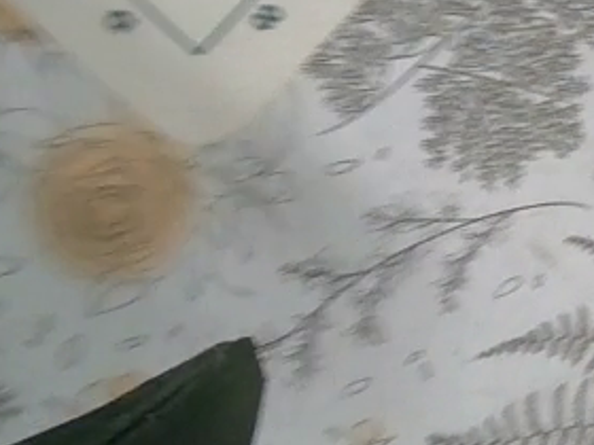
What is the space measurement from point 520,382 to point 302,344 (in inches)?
2.59

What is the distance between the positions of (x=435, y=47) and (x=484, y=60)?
0.046ft

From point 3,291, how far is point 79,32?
6.8 cm

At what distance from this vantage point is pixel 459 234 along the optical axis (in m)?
0.257

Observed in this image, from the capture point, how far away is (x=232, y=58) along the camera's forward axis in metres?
0.246

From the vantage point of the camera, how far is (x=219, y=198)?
0.252 meters

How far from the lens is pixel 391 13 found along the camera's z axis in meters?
0.247

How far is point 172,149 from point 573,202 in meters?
0.112

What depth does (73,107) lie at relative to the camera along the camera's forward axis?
24.7 centimetres

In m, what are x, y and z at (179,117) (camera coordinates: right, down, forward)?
(-0.028, -0.027, 0.248)

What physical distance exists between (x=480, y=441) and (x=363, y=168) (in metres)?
0.089

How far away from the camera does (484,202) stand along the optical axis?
256 millimetres

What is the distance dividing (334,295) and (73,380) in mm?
71

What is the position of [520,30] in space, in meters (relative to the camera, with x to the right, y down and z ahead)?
(0.062, -0.054, 0.249)

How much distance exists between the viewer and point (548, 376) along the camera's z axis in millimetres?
265

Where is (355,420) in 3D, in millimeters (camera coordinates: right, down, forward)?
(17, 57, 263)

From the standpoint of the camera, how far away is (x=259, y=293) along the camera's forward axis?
0.256m

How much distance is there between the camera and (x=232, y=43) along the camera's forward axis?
0.806 ft
